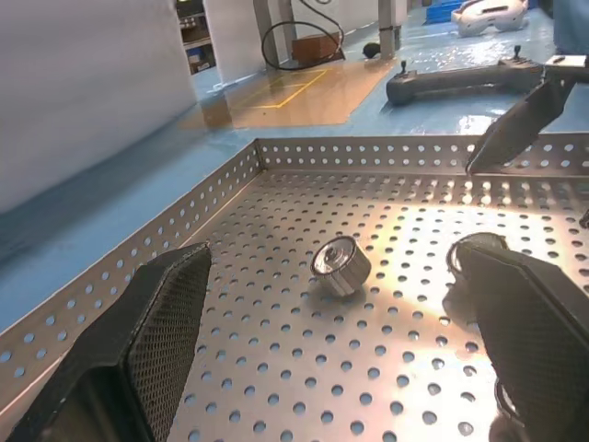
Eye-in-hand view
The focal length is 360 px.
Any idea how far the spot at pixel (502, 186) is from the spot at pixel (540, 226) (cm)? Somewhere around 6.1cm.
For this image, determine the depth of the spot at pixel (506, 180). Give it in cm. Approximately 30.8cm.
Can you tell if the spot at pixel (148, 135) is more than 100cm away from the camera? No.
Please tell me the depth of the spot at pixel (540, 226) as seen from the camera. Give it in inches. Looks like 9.9in.
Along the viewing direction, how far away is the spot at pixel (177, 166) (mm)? Looks like 503mm.
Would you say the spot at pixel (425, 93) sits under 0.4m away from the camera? No.
